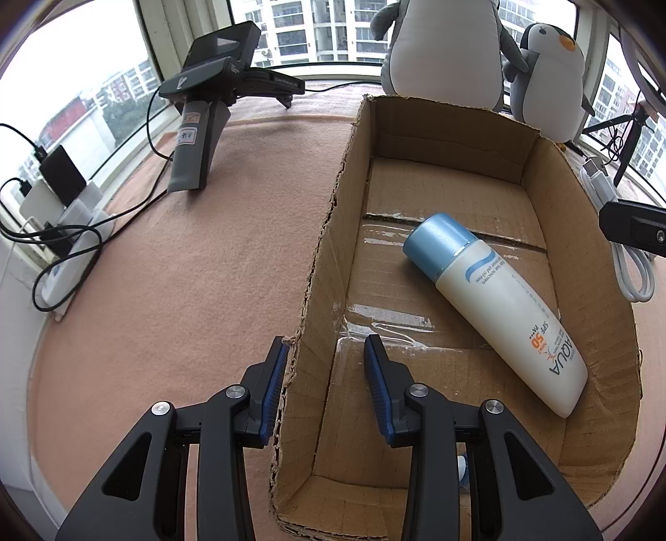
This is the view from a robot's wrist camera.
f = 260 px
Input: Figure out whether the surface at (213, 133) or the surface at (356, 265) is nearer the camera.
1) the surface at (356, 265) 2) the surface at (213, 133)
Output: 1
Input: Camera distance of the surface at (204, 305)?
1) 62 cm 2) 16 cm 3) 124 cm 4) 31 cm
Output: 2
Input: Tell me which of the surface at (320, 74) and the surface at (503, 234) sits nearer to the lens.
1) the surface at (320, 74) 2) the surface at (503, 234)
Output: 2
